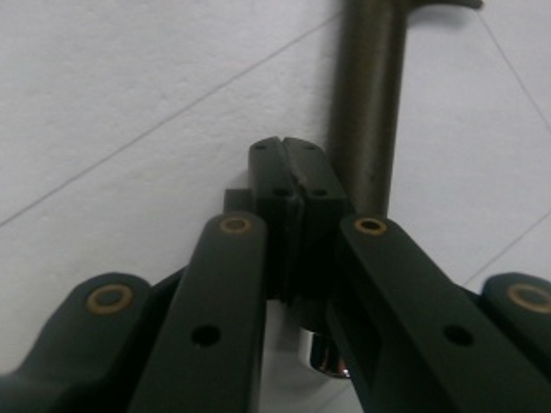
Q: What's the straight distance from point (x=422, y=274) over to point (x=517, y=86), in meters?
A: 0.099 meters
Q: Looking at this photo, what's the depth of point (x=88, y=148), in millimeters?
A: 100 millimeters
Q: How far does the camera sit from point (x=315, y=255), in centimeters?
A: 8.7 centimeters
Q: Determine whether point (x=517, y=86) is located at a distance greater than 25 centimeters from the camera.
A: no
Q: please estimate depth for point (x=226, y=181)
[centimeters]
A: 10.8 centimeters
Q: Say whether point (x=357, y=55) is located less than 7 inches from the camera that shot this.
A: yes
